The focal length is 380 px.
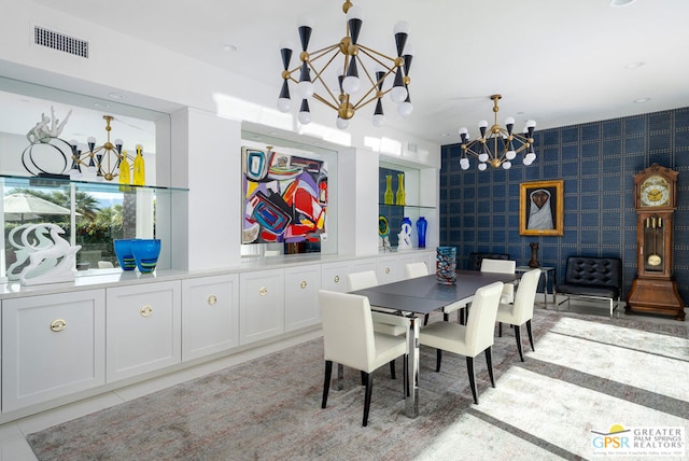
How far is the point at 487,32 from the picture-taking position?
10.6ft

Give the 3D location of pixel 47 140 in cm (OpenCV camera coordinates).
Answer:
(-244, -74, 312)

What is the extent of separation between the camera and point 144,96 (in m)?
3.39

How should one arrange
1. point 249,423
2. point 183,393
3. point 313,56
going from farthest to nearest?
point 313,56
point 183,393
point 249,423

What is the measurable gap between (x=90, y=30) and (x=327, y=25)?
6.20 feet

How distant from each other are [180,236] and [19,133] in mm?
1486

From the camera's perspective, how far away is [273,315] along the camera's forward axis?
4.28 m

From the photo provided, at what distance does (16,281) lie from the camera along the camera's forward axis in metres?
2.97

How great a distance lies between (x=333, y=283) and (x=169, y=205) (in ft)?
7.26

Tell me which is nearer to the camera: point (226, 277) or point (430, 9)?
point (430, 9)

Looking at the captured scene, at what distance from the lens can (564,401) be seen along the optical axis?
284 centimetres

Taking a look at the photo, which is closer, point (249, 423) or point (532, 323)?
point (249, 423)

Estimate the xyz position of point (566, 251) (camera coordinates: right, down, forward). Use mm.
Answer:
(3728, 352, 6371)

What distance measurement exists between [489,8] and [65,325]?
156 inches

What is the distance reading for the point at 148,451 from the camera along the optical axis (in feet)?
7.34

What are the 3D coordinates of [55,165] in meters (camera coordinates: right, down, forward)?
(-2.41, -0.54, 3.16)

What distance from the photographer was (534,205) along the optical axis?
6656mm

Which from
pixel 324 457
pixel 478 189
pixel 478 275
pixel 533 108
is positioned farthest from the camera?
pixel 478 189

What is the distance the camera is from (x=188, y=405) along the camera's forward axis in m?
2.82

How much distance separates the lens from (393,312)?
9.57ft

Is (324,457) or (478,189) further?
(478,189)

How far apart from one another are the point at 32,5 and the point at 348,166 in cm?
380

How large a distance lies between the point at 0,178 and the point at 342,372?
2996 millimetres
